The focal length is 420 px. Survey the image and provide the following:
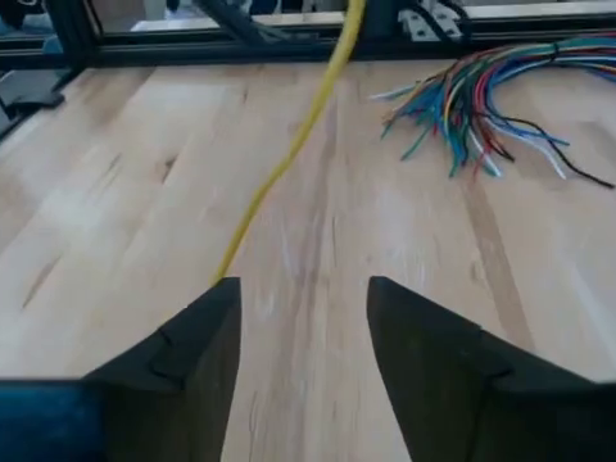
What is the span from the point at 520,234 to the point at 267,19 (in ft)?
1.456

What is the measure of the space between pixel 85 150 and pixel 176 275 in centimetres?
18.3

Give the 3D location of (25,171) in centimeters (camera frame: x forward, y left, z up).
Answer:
(32.4, 23.6, 5.0)

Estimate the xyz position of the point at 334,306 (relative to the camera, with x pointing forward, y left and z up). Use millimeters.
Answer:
(224, -13, -40)

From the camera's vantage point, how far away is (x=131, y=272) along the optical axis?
0.795 ft

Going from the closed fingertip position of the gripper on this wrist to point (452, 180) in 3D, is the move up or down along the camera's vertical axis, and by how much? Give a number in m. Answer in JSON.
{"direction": "up", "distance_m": 0.053}

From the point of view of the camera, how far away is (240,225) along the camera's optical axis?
0.889 feet

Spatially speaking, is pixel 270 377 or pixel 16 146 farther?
pixel 16 146

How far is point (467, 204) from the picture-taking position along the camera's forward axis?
281 millimetres

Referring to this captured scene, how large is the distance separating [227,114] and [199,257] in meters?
0.181

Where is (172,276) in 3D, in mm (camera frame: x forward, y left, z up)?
(239, 80, -27)

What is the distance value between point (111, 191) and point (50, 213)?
45 mm

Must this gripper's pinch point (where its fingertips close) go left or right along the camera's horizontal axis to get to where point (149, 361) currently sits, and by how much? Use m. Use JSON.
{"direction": "left", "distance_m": 0.024}

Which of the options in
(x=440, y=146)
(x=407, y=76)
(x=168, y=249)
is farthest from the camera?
(x=407, y=76)

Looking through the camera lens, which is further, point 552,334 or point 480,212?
point 480,212

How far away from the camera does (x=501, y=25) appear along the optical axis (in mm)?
468

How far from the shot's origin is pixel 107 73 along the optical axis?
1.527 ft

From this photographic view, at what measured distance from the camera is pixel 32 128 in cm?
37.7

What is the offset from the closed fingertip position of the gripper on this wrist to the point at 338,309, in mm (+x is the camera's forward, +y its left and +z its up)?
(112, -15, -24)

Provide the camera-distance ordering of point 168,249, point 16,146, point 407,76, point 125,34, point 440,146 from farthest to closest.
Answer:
point 125,34 > point 407,76 > point 16,146 > point 440,146 > point 168,249

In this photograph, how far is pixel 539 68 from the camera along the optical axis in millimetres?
424

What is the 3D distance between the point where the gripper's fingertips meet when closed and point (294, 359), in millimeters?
101

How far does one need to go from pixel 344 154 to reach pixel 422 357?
260 millimetres

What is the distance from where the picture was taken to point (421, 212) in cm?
27.6

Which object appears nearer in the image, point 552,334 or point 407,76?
point 552,334

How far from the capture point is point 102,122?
0.380 m

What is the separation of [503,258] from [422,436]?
0.188 meters
